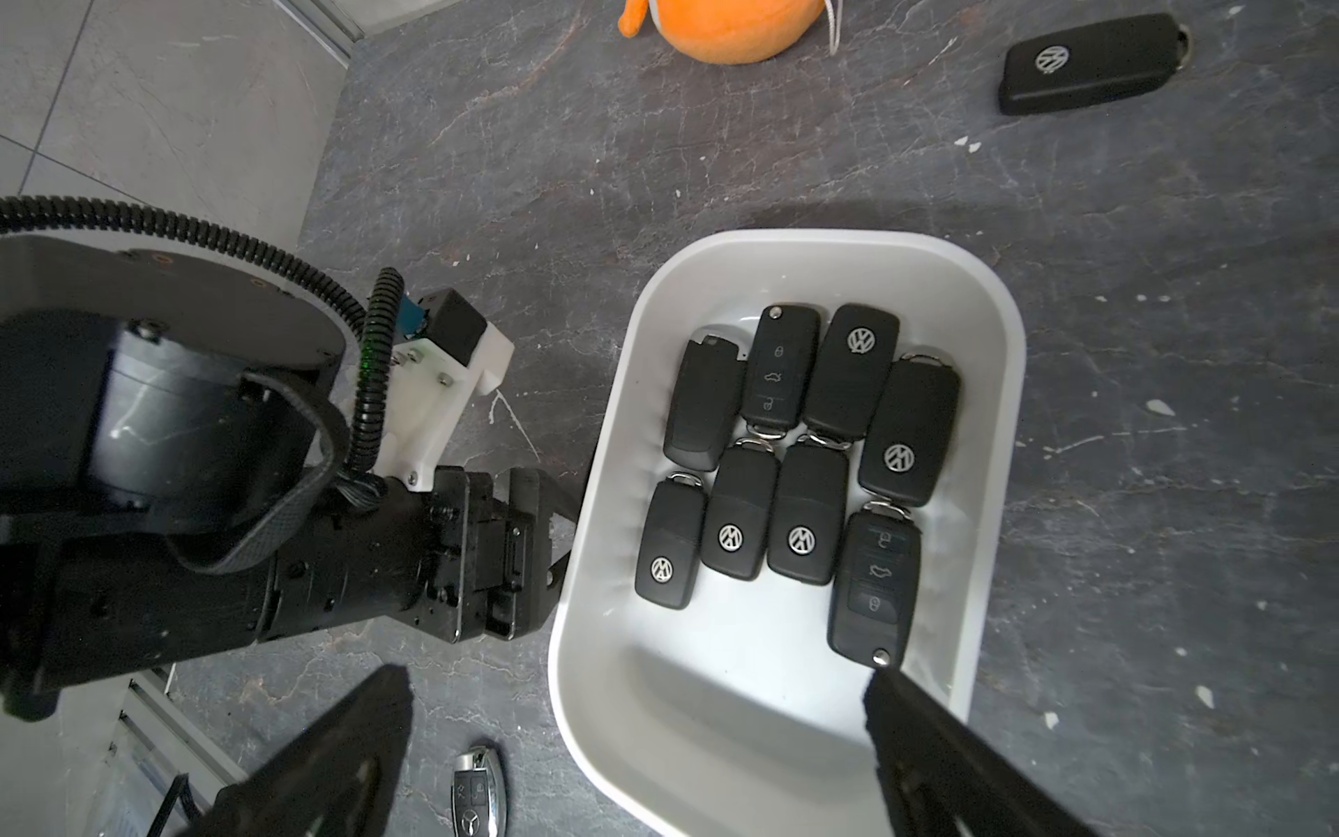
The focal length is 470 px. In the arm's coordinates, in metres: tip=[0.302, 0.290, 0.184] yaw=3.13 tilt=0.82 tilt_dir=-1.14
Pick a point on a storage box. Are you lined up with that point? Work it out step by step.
Storage box: pixel (798, 243)
Where the gripper would land if lowered vertically: (783, 607)
Error right in the picture ≈ 0.026 m
Error up in the picture ≈ 0.151 m
Picture right, in the arm's axes = (cos(yaw), sin(yaw)) = (cos(3.13), sin(3.13)) = (-1.000, 0.012)
Picture up, in the arm's axes = (-sin(yaw), cos(yaw)) = (-0.012, -1.000)
Move = error right · picture right + error up · picture up = 0.026 · (-1.000, 0.012) + 0.151 · (-0.012, -1.000) = (-0.028, -0.151) m
New position = tip + move = (0.302, 0.290) + (-0.028, -0.151) = (0.274, 0.139) m
Distance to move = √((-0.028)² + (-0.151)²) = 0.154 m
Lined up (within 0.02 m)? 0.154 ≥ 0.02, so no
